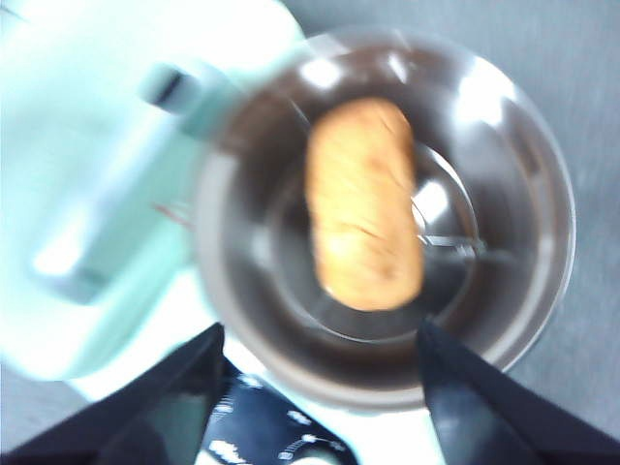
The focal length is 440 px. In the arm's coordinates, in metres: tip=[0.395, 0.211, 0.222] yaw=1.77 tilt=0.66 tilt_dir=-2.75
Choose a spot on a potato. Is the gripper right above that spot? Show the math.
Potato: at (360, 179)
Spot straight below the gripper: (343, 344)
Error right in the image ≈ 0.010 m
Error up in the image ≈ 0.066 m
Image right, in the arm's axes = (cos(yaw), sin(yaw)) = (cos(1.77), sin(1.77)) = (-0.198, 0.980)
Image up, in the arm's axes = (-sin(yaw), cos(yaw)) = (-0.980, -0.198)
Move = error right × image right + error up × image up = 0.010 × (-0.198, 0.980) + 0.066 × (-0.980, -0.198) = (-0.067, -0.003) m
Goal = tip + move = (0.395, 0.211) + (-0.067, -0.003) = (0.328, 0.208) m
Distance to move = √((-0.067)² + (-0.003)²) = 0.067 m
Lined up (within 0.02 m)? 0.067 ≥ 0.02, so no
